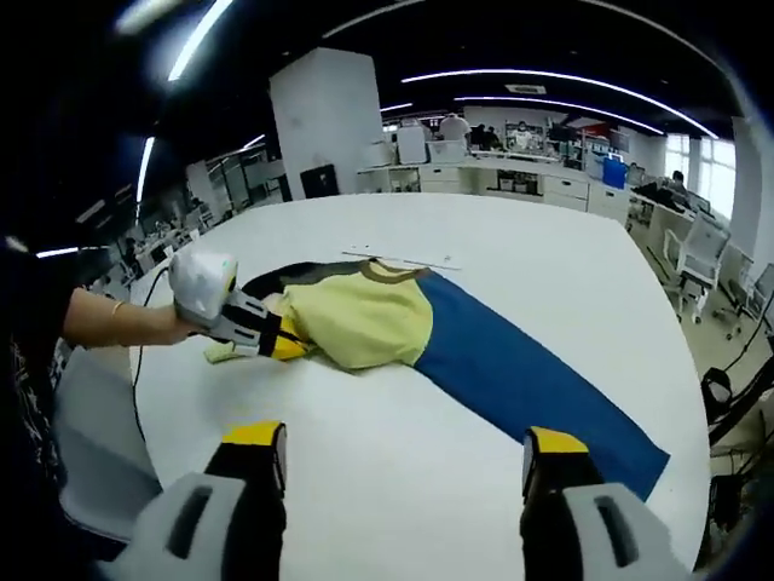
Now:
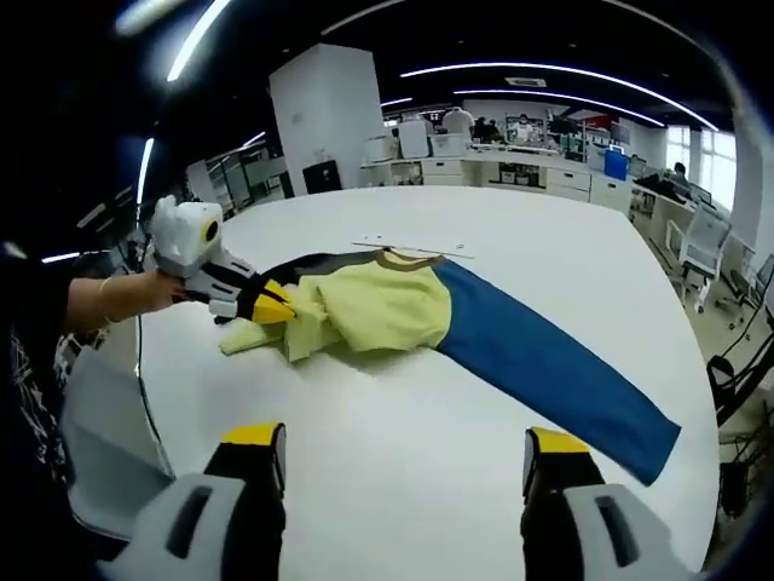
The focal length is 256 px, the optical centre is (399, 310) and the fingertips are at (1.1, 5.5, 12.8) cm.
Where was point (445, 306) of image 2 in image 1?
[427, 321]
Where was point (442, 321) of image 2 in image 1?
[421, 336]
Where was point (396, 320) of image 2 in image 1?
[376, 334]
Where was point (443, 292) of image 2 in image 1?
[425, 306]
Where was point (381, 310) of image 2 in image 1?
[363, 323]
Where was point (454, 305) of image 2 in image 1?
[435, 320]
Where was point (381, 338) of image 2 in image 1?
[361, 352]
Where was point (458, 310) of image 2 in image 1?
[439, 325]
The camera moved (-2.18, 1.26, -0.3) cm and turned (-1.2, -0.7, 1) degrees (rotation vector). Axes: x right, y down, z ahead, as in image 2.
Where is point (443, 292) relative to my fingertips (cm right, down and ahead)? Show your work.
Match in image 1: (425, 306)
Lens distortion: small
Corrected for the turn = (425, 306) rotated by (1.2, 0.7, -1) degrees = (428, 300)
Disparity in x = 428 − 443 = -15 px
Pixels from centre = 428 − 399 = 29 px
Depth = (focal length × move right − pixels from centre × move ahead) / disparity = (256 × (-2.18) − 29 × (-0.3)) / (-15) = (-558.08 − (-8.7)) / (-15) = -549.38 / (-15) = 36.6 cm
Right of the camera = (x − centre x) × depth / focal length = (443 − 399) × 36.6 / 256 = 6.3 cm
Down from the camera = (y − centre y) × depth / focal length = (292 − 310) × 36.6 / 256 = -2.6 cm
From the fingertips = (right, down, depth) − fingertips = (6.3, -2.6, 36.6) − (1.1, 5.5, 12.8) = (5.2, -8.1, 23.8) cm
If I closed now, would that point be between the fingertips? no
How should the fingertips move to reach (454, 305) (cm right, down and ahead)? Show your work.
Match in image 1: (435, 320)
Lens distortion: small
Corrected for the turn = (435, 320) rotated by (1.2, 0.7, -1) degrees = (438, 314)
Disparity in x = 438 − 454 = -16 px
Pixels from centre = 438 − 399 = 39 px
Depth = (focal length × move right − pixels from centre × move ahead) / disparity = (256 × (-2.18) − 39 × (-0.3)) / (-16) = (-558.08 − (-11.7)) / (-16) = -546.38 / (-16) = 34.1 cm
Right of the camera = (x − centre x) × depth / focal length = (454 − 399) × 34.1 / 256 = 7.3 cm
Down from the camera = (y − centre y) × depth / focal length = (305 − 310) × 34.1 / 256 = -0.7 cm
From the fingertips = (right, down, depth) − fingertips = (7.3, -0.7, 34.1) − (1.1, 5.5, 12.8) = (6.2, -6.2, 21.3) cm
If I closed now, would that point be between the fingertips? no
